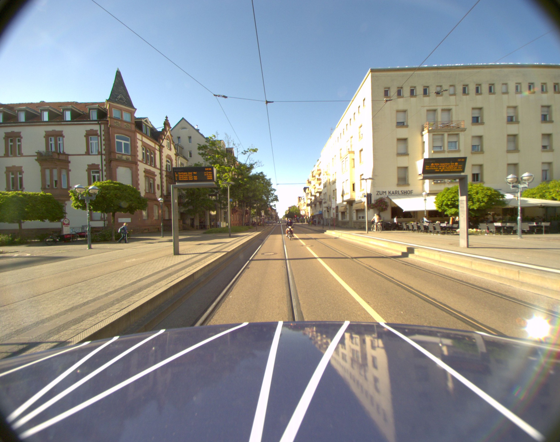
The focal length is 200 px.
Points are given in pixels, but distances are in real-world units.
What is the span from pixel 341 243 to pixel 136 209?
19252 millimetres

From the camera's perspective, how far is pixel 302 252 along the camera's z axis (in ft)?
32.3

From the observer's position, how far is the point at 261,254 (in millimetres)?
9938

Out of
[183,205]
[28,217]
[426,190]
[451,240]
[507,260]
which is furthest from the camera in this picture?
[183,205]

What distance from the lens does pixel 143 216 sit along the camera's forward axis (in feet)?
87.1

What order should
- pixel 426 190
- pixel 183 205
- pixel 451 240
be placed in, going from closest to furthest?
pixel 451 240
pixel 426 190
pixel 183 205

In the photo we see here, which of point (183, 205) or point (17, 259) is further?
point (183, 205)

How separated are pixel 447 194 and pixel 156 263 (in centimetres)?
2109

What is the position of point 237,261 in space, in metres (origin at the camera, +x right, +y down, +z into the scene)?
(-1.79, 1.59, 8.15)

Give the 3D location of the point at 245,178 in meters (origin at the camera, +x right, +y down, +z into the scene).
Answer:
(-4.47, -5.62, 24.53)

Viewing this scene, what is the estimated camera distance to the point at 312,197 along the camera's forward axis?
73845mm

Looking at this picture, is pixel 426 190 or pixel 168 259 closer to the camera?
pixel 168 259

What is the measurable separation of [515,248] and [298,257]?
941cm

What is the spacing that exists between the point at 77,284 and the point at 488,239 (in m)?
20.4

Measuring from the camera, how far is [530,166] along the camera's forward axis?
2260 cm

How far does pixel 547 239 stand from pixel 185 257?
66.1ft

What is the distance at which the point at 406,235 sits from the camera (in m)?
15.9

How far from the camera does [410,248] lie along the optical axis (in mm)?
8547

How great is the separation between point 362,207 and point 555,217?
17624mm

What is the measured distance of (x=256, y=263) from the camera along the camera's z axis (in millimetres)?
7717

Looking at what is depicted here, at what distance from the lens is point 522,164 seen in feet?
74.2

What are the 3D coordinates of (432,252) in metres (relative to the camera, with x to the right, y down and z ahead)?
(5.71, 1.09, 7.40)

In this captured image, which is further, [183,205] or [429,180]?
[183,205]
